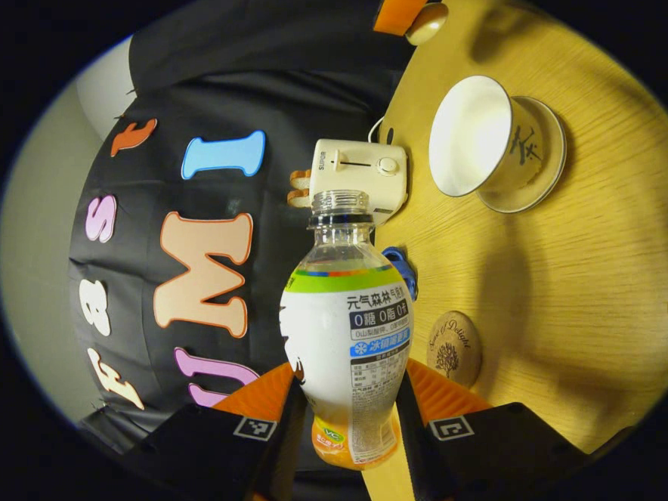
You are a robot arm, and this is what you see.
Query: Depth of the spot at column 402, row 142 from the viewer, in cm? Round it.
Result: The depth is 44 centimeters.
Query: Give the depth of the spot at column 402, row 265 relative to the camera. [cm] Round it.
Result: Estimated at 33 centimeters.
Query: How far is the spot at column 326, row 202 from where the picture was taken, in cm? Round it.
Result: Around 10 centimeters.
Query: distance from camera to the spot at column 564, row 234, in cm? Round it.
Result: Around 9 centimeters.
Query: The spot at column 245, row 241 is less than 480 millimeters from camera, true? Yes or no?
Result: No
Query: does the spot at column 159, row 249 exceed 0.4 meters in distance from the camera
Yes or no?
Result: Yes
